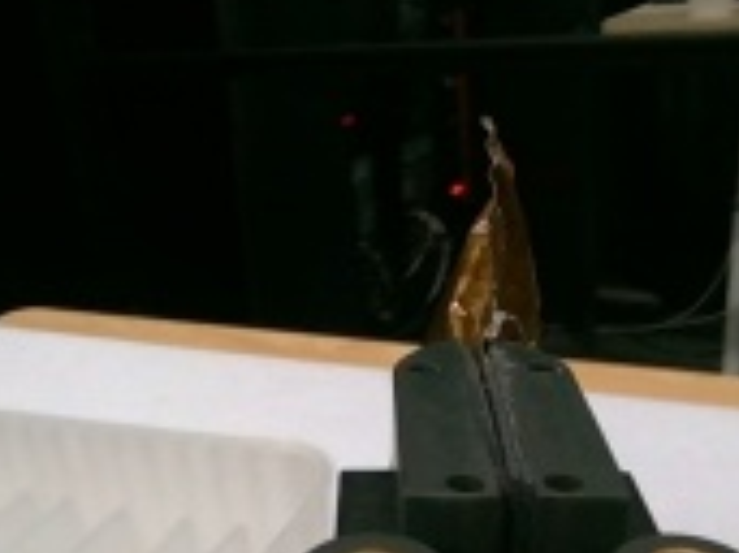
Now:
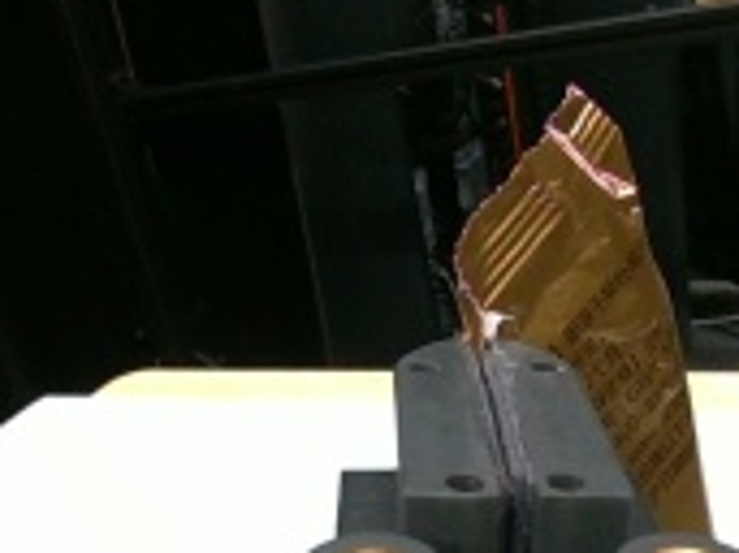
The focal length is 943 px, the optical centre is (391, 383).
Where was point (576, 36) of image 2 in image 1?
[487, 51]
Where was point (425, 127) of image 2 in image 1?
[375, 117]
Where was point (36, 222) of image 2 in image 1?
out of view
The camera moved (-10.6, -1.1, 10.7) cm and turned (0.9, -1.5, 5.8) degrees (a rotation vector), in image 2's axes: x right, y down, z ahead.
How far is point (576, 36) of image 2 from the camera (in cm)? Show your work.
In image 1: (487, 51)
Lens distortion: small
Without the rotation = (487, 51) rotated by (-0.9, 1.5, -5.8) degrees = (478, 58)
Parallax in x = 478 − 576 = -98 px
Pixels from centre = 478 − 391 = 87 px
Depth = (focal length × move right − pixels from centre × move ahead) ÷ parallax = (943 × (-10.6) − 87 × 10.7) ÷ (-98) = (-9995.8 − 930.9) ÷ (-98) = -10926.7 ÷ (-98) = 111.5 cm
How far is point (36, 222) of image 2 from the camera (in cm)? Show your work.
In image 1: out of view, so can't triangulate
Depth ≈ 141.2 cm
